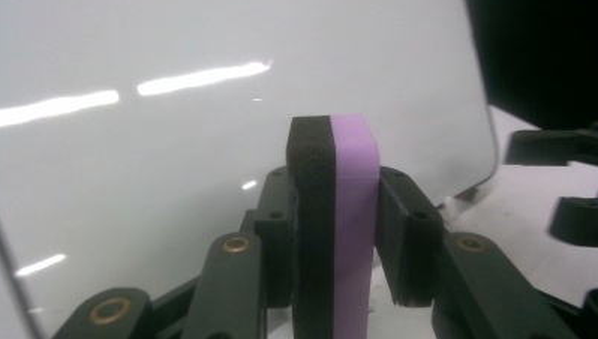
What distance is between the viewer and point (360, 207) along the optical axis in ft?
0.298

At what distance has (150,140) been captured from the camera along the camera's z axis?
17.5 centimetres

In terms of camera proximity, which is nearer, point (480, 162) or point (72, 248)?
point (72, 248)

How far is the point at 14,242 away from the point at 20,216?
11 mm

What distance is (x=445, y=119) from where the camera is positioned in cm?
29.9

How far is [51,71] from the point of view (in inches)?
6.16

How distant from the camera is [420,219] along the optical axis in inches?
2.76

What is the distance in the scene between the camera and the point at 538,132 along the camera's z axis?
0.207 meters

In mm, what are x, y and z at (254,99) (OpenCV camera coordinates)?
(-28, -44, 205)

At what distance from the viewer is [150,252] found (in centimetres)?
17.2

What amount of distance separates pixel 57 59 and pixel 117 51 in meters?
0.026

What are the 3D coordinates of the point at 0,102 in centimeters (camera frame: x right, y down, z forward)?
(-13.3, -3.0, 14.7)

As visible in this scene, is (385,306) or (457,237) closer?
(457,237)

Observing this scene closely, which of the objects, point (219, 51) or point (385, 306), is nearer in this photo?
point (219, 51)

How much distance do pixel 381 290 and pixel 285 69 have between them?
17.7 centimetres

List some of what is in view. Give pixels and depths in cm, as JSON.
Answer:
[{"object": "eraser", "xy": [334, 218], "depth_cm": 8.9}]

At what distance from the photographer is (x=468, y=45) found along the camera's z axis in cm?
32.7

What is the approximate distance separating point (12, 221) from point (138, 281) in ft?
0.200
